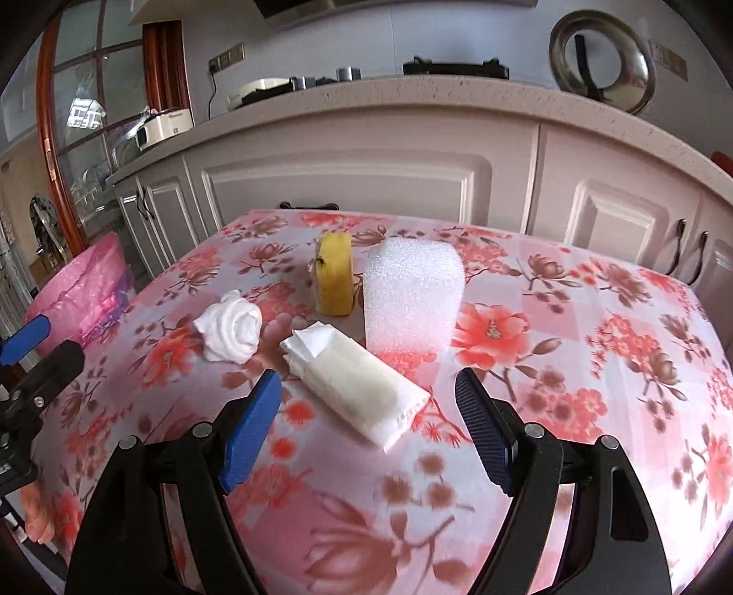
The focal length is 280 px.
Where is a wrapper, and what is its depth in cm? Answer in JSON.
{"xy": [359, 388], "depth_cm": 15.5}
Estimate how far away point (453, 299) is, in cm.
16.7
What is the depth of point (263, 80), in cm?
63.1
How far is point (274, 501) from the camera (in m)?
0.12
